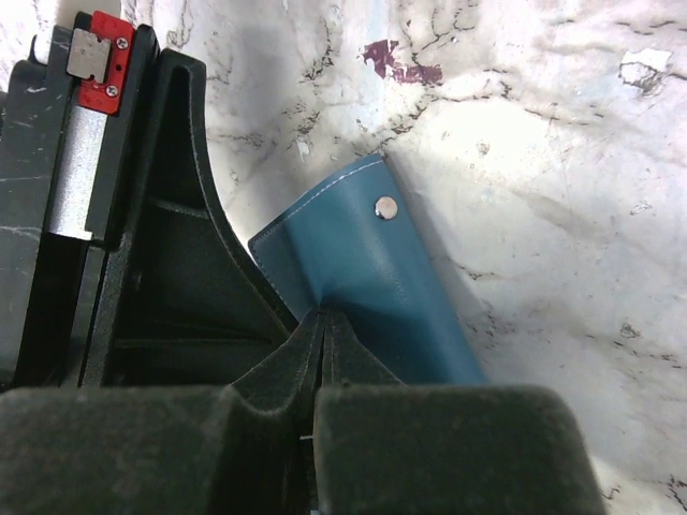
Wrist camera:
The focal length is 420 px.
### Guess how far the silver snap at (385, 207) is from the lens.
about 11.7 cm

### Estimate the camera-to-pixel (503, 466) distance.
about 3.0 cm

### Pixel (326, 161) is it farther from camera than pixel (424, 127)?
yes

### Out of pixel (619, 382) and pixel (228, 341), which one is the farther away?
pixel (228, 341)

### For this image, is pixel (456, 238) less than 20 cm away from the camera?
yes

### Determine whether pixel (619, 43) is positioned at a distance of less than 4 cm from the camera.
no

